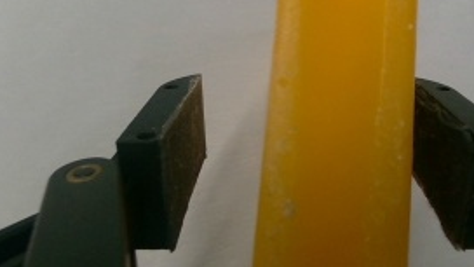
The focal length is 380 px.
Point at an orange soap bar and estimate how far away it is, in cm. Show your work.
Position in the image: (333, 205)
Opposite edges: (269, 113), (412, 120)
Apparent size = √((412 − 269)² + (120 − 113)²) = 143 px
Real size ≈ 2.9 cm
Distance from the camera = focal length × real size ÷ apparent size = 380 × 2.9 ÷ 143 = 7.7 cm
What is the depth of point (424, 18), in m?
0.145
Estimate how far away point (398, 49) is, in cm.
7.6
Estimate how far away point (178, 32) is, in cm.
14.3
